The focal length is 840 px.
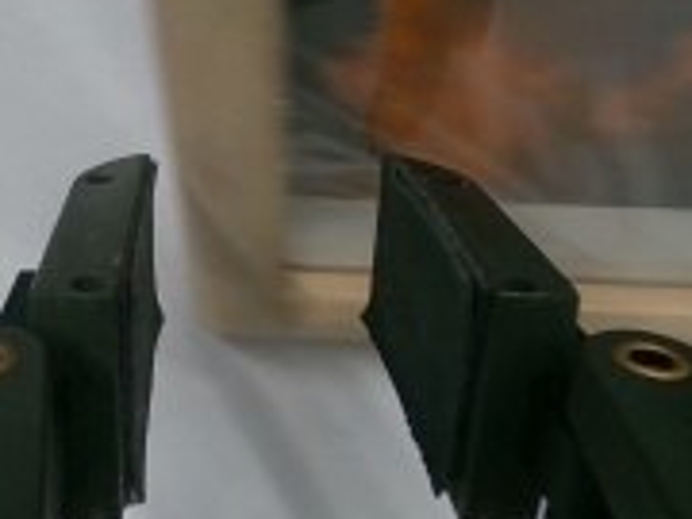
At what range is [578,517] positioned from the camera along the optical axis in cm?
7.5

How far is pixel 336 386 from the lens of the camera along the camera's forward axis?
0.146 metres

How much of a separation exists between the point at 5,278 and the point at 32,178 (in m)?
0.022

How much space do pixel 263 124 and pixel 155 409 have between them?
6.8 centimetres

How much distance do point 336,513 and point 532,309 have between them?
74mm

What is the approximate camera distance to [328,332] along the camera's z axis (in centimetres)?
13.8

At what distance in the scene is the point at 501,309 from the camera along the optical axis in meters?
0.076

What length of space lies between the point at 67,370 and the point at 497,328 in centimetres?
3.7

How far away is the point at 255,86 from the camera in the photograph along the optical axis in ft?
0.290

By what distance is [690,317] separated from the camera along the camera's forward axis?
0.123m

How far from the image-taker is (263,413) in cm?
14.3

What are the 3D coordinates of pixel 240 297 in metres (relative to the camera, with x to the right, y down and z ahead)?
(-0.015, 0.005, 0.119)

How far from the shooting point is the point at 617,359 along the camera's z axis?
0.073 m

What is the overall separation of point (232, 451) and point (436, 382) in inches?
2.54

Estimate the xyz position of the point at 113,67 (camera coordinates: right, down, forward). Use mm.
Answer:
(-49, -41, 169)

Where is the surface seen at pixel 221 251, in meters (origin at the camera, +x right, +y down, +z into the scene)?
(-0.016, -0.001, 0.106)

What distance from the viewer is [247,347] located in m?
0.148
